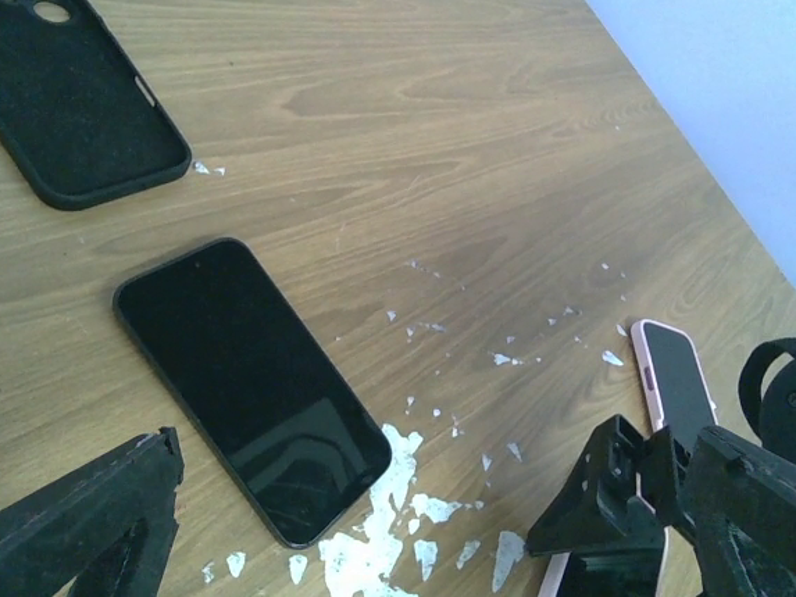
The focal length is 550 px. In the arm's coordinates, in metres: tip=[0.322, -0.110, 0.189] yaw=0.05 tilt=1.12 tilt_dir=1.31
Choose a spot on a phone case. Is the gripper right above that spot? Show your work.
Phone case: pixel (88, 135)
Where the gripper would land: (204, 556)
Error right in the image ≈ -0.098 m
Error up in the image ≈ 0.183 m
Image right, in the arm's axes = (cos(yaw), sin(yaw)) = (cos(0.05), sin(0.05)) = (0.999, 0.050)
Image up, in the arm's axes = (-sin(yaw), cos(yaw)) = (-0.050, 0.999)
Move = error right × image right + error up × image up = -0.098 × (0.999, 0.050) + 0.183 × (-0.050, 0.999) = (-0.107, 0.178) m
New position = tip + move = (0.322, -0.110) + (-0.107, 0.178) = (0.215, 0.068) m
Distance to move = √((-0.107)² + 0.178²) = 0.208 m
Lined up (within 0.02 m)? 0.208 ≥ 0.02, so no
